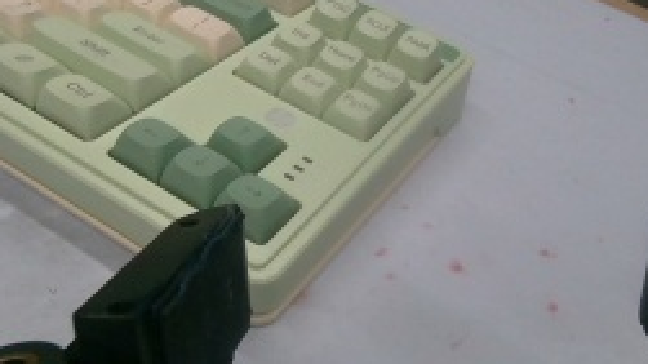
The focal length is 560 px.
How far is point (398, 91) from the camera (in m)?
0.207
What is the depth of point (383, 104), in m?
0.204
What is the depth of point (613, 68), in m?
0.351
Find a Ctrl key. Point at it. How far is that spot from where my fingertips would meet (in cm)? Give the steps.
Where the fingertips would meet: at (445, 265), depth ~ 11.2 cm
Ctrl key: at (81, 107), depth ~ 16.7 cm
Ahead = object depth - fingertip depth = 16.7 - 11.2 = 5.5 cm
Right of the fingertips ~ -10.5 cm
Down from the fingertips ~ -4.3 cm
Total distance = sqrt(ahead**2 + right**2 + down**2) = sqrt(5.5**2 + (-10.5)**2 + (-4.3)**2) = 12.6 cm
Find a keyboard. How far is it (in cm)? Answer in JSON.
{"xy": [135, 55], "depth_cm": 19.5}
